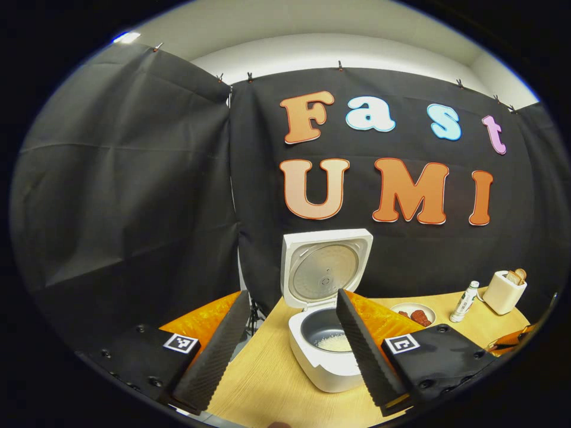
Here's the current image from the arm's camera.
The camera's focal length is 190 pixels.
point 444,220 depth (from camera) ... 65.2 cm
point 359,200 or point 166,260 in front ... Point 166,260
which farther point 238,178 vs point 201,166 ... Point 238,178
point 252,233 depth (from camera) ... 100.0 cm
point 345,88 z distance from camera ... 75.6 cm
point 345,88 ↔ point 252,233 distance ... 102.7 cm
spatial distance point 201,166 to point 238,178 ... 23.0 cm
